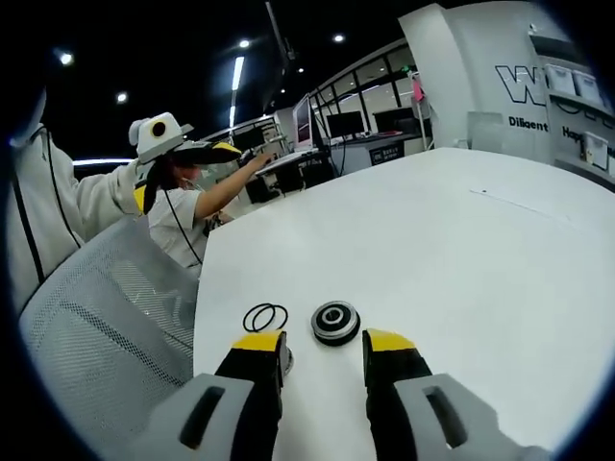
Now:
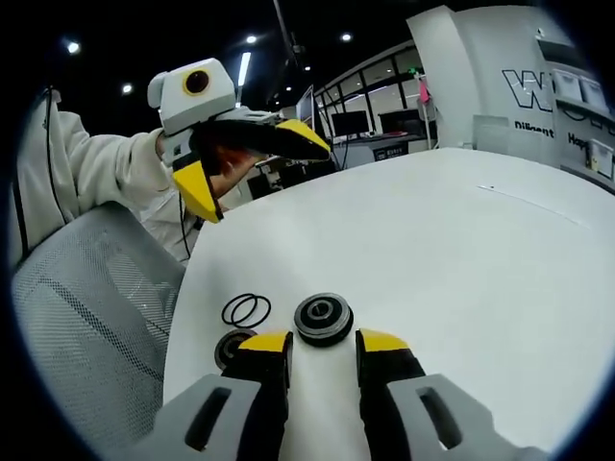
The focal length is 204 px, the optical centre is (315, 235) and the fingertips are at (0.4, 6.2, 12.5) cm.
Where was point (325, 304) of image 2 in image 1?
[336, 311]
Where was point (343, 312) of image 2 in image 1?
[352, 317]
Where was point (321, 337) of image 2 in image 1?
[334, 338]
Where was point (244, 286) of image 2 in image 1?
[260, 296]
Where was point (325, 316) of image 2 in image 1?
[337, 321]
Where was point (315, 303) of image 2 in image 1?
[328, 309]
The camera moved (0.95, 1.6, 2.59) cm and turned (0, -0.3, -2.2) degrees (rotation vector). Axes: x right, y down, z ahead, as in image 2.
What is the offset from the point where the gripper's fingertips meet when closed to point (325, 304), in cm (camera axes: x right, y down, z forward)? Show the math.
Same point in image 1: (336, 311)
Lens distortion: small
With the camera's turn undone = (336, 311) rotated by (0, 0.3, 2.2) degrees = (334, 312)
Parallax in x = 334 − 325 = 9 px, too small to triangulate
Depth by eye ≈ 14.3 cm
Right of the camera ≈ 0.7 cm
Down from the camera ≈ 5.1 cm
From the fingertips = (right, down, depth) − fingertips = (0.7, 5.1, 14.3) − (0.4, 6.2, 12.5) = (0.3, -1.1, 1.8) cm
Between the fingers? no
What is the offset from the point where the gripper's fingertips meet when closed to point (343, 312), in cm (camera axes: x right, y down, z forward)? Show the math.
Same point in image 1: (352, 317)
Lens distortion: small
With the camera's turn undone = (352, 317) rotated by (0, 0.3, 2.2) degrees = (350, 318)
Parallax in x = 350 − 343 = 7 px, too small to triangulate
Depth by eye ≈ 13.3 cm
Right of the camera ≈ 1.9 cm
Down from the camera ≈ 5.3 cm
From the fingertips = (right, down, depth) − fingertips = (1.9, 5.3, 13.3) − (0.4, 6.2, 12.5) = (1.5, -0.9, 0.8) cm
Between the fingers? maybe
